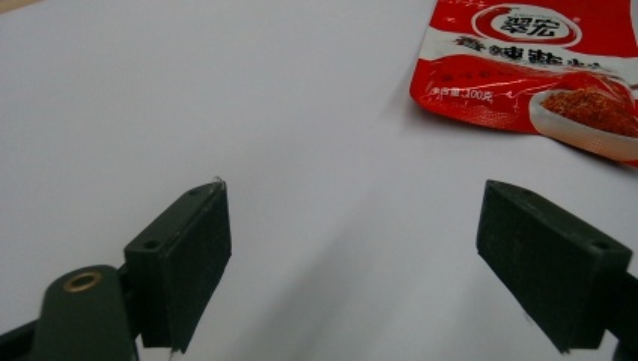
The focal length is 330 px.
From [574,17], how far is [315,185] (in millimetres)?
281

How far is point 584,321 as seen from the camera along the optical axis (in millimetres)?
66

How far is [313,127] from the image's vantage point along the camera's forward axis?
0.695 feet

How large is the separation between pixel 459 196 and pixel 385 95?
0.296 ft

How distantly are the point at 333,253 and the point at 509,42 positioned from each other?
23.2cm

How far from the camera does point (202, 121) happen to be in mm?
215

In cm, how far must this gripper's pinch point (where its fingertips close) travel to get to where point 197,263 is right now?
5.4

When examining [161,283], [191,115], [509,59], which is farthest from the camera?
[509,59]

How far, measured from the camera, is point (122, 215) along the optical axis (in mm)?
173

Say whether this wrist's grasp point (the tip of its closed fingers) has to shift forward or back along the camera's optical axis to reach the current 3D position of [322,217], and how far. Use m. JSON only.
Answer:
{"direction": "forward", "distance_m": 0.059}

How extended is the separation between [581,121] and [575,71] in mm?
45

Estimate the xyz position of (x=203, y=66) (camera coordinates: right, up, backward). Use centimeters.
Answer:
(-8.9, 8.7, -25.0)

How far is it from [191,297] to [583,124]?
0.23m

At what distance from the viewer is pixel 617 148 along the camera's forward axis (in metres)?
0.18

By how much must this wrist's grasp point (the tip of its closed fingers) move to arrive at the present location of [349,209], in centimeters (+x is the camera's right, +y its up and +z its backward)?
(0.7, -0.8, -6.2)

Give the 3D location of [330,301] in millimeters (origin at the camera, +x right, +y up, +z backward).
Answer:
(5, -54, -147)

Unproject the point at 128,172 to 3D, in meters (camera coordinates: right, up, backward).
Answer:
(-0.112, 0.005, -0.190)

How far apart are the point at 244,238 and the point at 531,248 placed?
0.411ft

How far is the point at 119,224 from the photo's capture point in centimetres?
17.0

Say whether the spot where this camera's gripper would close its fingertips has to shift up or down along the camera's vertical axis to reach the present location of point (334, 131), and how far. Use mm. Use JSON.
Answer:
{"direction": "up", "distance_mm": 39}

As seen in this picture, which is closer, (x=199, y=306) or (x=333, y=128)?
(x=199, y=306)

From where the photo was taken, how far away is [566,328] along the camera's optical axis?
6.9 cm

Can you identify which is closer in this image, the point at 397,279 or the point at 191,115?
the point at 397,279

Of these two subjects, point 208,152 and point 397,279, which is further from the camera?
point 208,152

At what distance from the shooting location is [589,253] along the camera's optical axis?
0.06 m

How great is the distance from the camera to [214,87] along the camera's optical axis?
0.23 m

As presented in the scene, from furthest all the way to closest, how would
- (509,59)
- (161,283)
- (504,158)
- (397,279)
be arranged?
1. (509,59)
2. (504,158)
3. (397,279)
4. (161,283)
